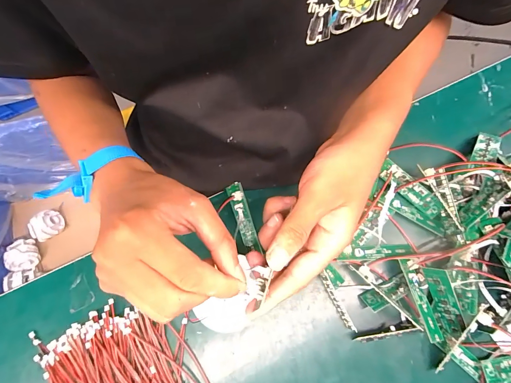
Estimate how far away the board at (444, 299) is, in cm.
27.4
